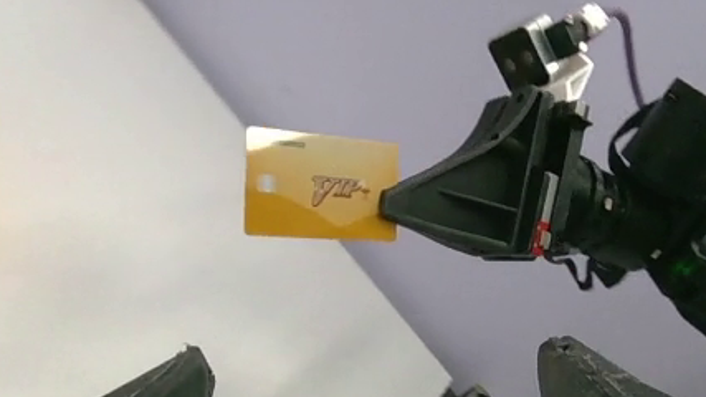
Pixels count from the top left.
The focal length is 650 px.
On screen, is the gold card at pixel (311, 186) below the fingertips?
no
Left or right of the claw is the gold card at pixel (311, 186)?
left
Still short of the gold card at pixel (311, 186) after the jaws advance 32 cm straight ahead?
no
